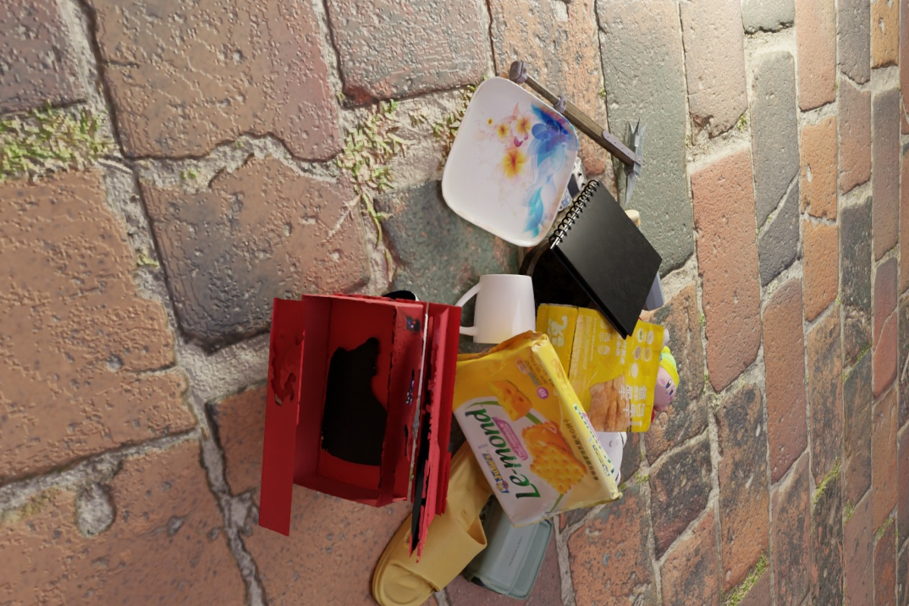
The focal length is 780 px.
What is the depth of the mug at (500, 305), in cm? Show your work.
Opposite edges: (455, 306), (534, 306)
Real size ≈ 10.3 cm
Apparent size = 534 - 455 = 79 px
Distance = focal length · real size / apparent size = 780 · 10.3 / 79 = 101.7 cm
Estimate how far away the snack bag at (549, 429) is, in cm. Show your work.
Opposite edges: (492, 347), (572, 510)
Real size ≈ 22.5 cm
Apparent size = √((572 - 492)² + (510 - 347)²) = 182 px
Distance = focal length · real size / apparent size = 780 · 22.5 / 182 = 96.4 cm
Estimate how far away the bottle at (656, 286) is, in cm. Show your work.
Opposite edges: (637, 210), (655, 310)
Real size ≈ 16.3 cm
Apparent size = √((655 - 637)² + (310 - 210)²) = 102 px
Distance = focal length · real size / apparent size = 780 · 16.3 / 102 = 124.6 cm
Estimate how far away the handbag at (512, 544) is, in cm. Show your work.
Opposite edges: (497, 500), (468, 580)
Real size ≈ 11.8 cm
Apparent size = √((497 - 468)² + (580 - 500)²) = 85 px
Distance = focal length · real size / apparent size = 780 · 11.8 / 85 = 108.3 cm
